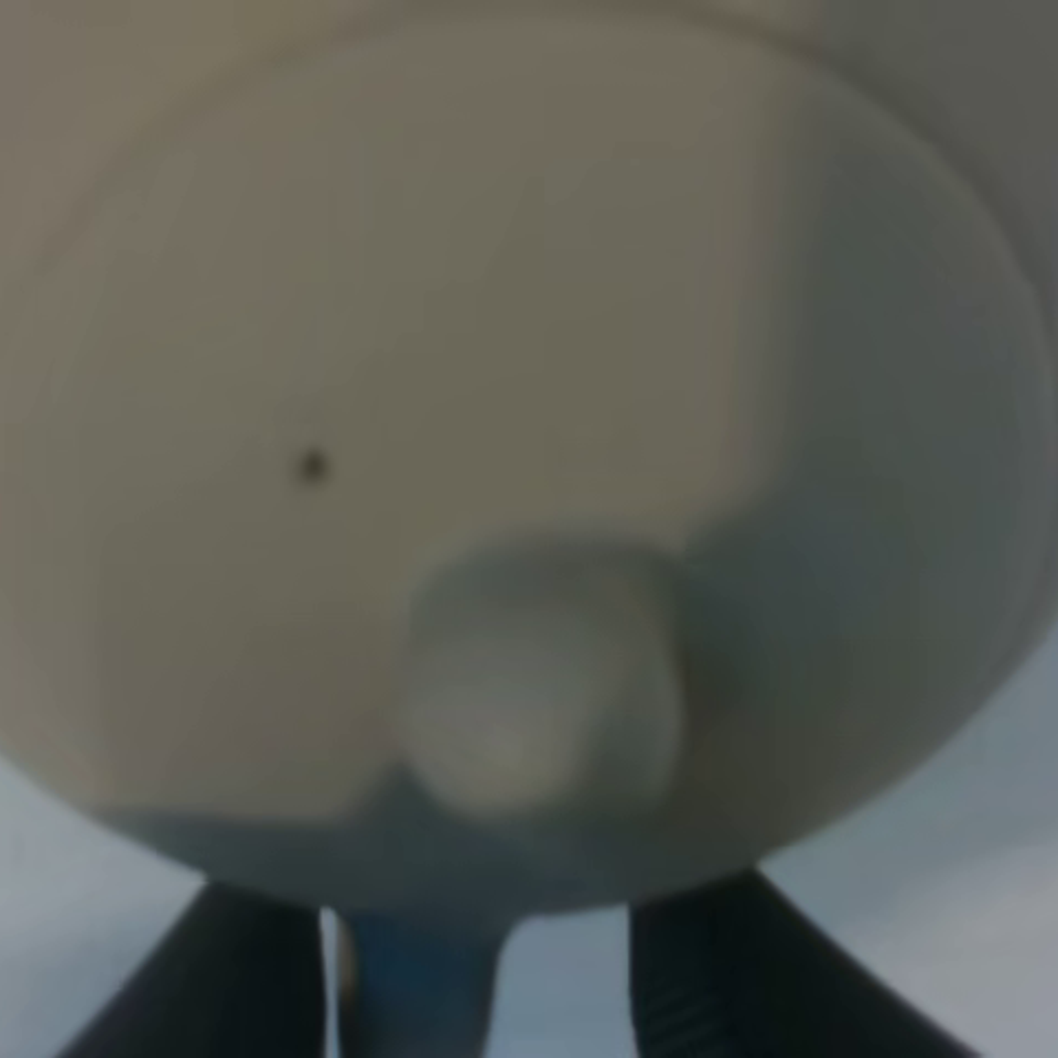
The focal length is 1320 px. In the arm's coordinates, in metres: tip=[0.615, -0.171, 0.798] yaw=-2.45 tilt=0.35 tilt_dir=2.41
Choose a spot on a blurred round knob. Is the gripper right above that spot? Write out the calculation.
Blurred round knob: pixel (536, 673)
Going straight down, the gripper lands at: (417, 546)
Error right in the image ≈ 0.002 m
Error up in the image ≈ 0.051 m, after correcting for the viewing angle (in raw pixels, the point is below the landing spot)
Image right, in the arm's axes = (cos(yaw), sin(yaw)) = (cos(-2.45), sin(-2.45)) = (-0.770, -0.638)
Image up, in the arm's axes = (-sin(yaw), cos(yaw)) = (0.638, -0.770)
Move = error right × image right + error up × image up = 0.002 × (-0.770, -0.638) + 0.051 × (0.638, -0.770) = (0.031, -0.041) m
Goal = tip + move = (0.615, -0.171) + (0.031, -0.041) = (0.646, -0.212) m
Length of the move = √(0.031² + (-0.041)²) = 0.051 m
Lined up (within 0.02 m)? 0.051 ≥ 0.02, so no
